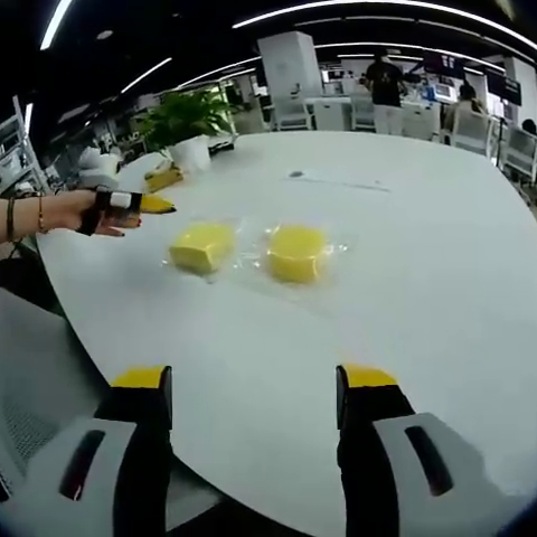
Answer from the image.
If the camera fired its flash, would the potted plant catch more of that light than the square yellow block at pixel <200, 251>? no
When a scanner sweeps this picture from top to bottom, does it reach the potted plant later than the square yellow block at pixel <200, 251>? no
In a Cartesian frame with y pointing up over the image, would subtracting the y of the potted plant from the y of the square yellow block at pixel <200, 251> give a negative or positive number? negative
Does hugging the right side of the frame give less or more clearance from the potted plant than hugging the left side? more
